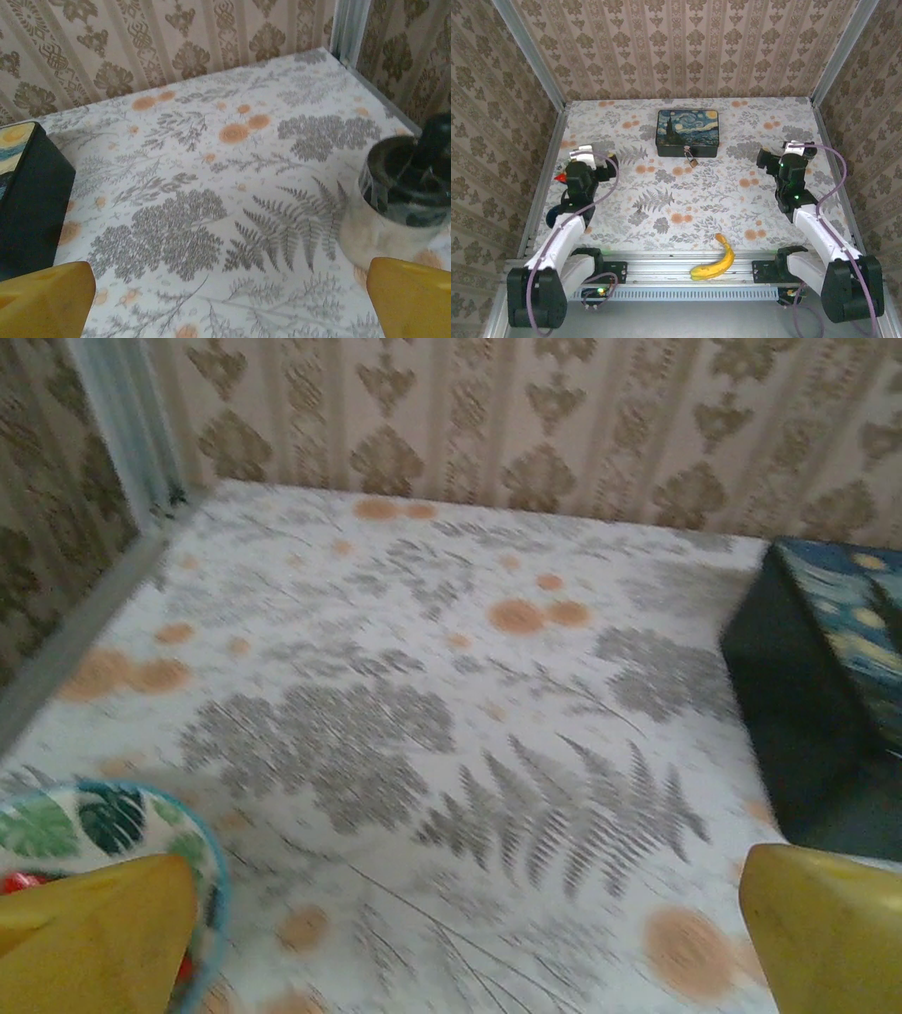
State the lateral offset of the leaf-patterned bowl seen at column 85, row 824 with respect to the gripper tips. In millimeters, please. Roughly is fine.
Should be 158mm to the left.

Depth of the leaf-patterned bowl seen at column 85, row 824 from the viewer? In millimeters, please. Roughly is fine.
Roughly 229mm from the viewpoint.

